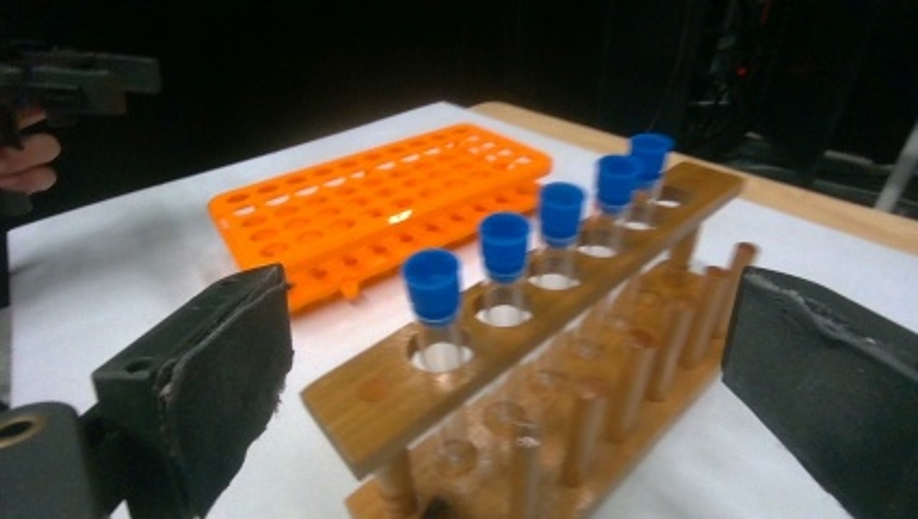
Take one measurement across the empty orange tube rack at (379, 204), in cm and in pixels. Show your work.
True size: about 23.4 cm
Edge pixels: (237, 261), (550, 166)
Apparent size = sqrt((550 - 237)^2 + (261 - 166)^2) = 327 px
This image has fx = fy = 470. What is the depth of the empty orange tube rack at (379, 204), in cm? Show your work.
Distance from the camera = focal length * true size / apparent size = 470 * 23.4 / 327 = 33.6 cm
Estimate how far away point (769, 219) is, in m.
0.37
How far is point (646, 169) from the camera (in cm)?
19.2
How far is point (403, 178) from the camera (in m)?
0.36
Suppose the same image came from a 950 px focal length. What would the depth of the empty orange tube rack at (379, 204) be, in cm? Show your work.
Distance from the camera = focal length * true size / apparent size = 950 * 23.4 / 327 = 68.0 cm
